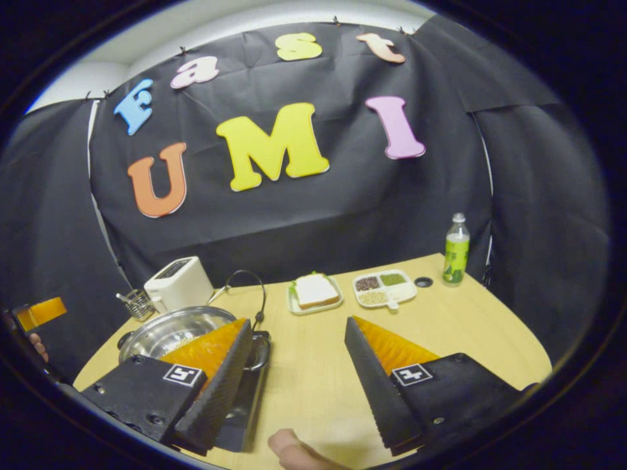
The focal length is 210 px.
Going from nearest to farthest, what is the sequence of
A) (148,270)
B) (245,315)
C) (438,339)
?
(438,339)
(245,315)
(148,270)

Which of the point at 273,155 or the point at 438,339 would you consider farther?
the point at 273,155

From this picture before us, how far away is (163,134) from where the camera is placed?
61.3 centimetres

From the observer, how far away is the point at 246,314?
1.732ft

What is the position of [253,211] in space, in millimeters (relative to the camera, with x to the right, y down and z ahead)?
(-214, -96, 736)

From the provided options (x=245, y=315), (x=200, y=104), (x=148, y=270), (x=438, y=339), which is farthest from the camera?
(x=148, y=270)

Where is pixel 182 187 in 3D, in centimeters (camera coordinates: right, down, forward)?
(-50.0, -21.5, 68.1)

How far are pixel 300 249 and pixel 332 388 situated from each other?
0.566 m

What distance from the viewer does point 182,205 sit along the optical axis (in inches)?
27.45

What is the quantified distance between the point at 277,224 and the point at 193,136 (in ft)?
1.756

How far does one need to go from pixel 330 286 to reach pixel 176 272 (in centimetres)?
44.8

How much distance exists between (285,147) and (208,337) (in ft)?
2.346

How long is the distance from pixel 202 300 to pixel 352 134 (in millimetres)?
823

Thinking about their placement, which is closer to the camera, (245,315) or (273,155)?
(245,315)

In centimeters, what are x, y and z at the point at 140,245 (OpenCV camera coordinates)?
(-73.0, 4.5, 67.4)

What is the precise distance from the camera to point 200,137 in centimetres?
65.6

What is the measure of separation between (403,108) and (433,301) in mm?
766

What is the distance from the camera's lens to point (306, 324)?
0.466 meters

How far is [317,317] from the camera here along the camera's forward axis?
486 mm

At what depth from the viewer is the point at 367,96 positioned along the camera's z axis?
2.048 ft

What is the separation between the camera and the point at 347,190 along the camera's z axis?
718 millimetres

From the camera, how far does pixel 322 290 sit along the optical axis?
0.550 meters

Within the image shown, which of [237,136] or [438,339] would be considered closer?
[438,339]
